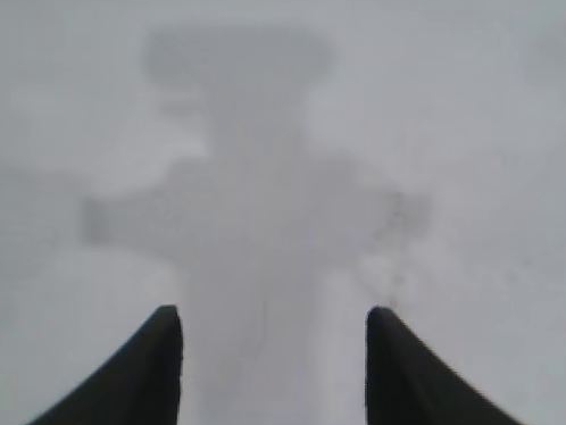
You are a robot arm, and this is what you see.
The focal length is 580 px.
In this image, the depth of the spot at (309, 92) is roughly 28.5 centimeters.
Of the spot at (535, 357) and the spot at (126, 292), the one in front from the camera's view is the spot at (126, 292).
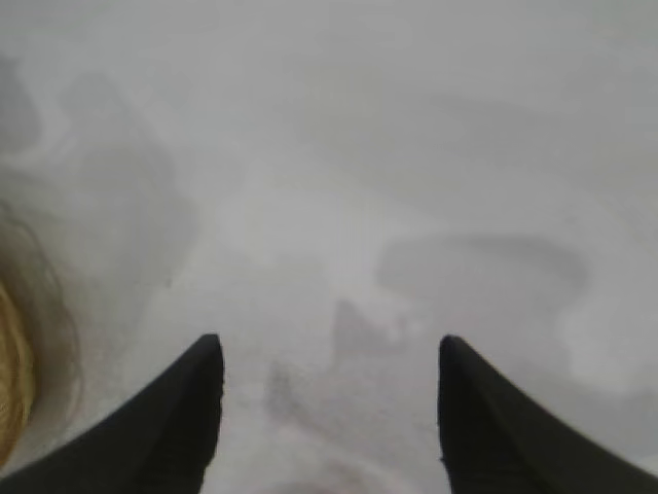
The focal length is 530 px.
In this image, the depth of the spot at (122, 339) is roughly 26.2 centimeters.
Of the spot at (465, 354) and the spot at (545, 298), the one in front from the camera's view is the spot at (465, 354).
